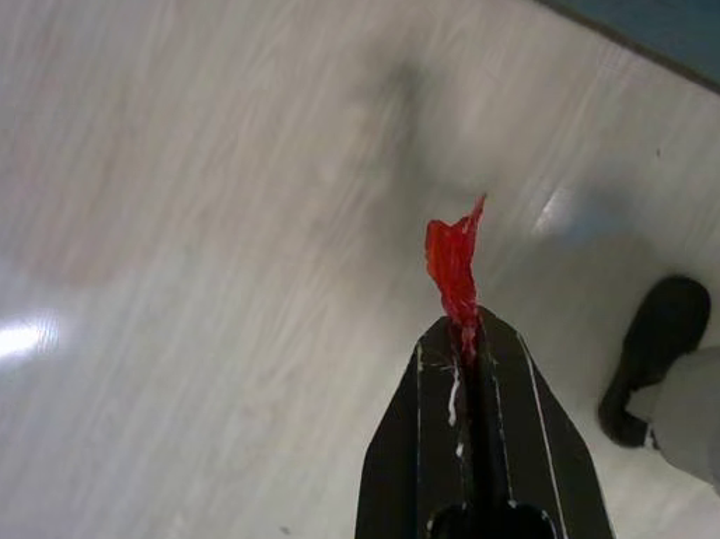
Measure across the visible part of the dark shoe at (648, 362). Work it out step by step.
Actual size ≈ 18.7 cm
Edges: (608, 436), (693, 280)
Size in the image = √((693 - 608)² + (436 - 280)²) = 178 px
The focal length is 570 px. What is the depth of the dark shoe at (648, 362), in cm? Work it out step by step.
Depth = focal length × actual size / size in the image = 570 × 18.7 / 178 = 59.9 cm
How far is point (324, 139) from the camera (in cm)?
66.2
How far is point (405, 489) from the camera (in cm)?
6.8
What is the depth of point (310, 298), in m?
0.681
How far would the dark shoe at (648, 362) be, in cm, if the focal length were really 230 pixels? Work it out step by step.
Depth = focal length × actual size / size in the image = 230 × 18.7 / 178 = 24.2 cm
